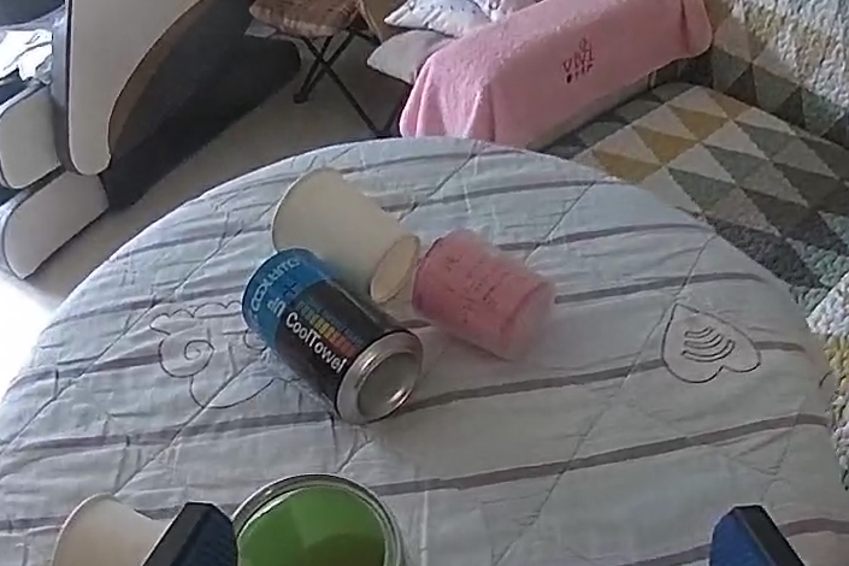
Which of the white paper cup located at x=105, y=544 and the small pink cup located at x=472, y=289 is at the front, depth-wise? white paper cup
The small pink cup located at x=472, y=289 width? [centimetres] Leave out the unit. 5.8
The length of the small pink cup located at x=472, y=289 is what? [centimetres] Leave out the unit. 8.3
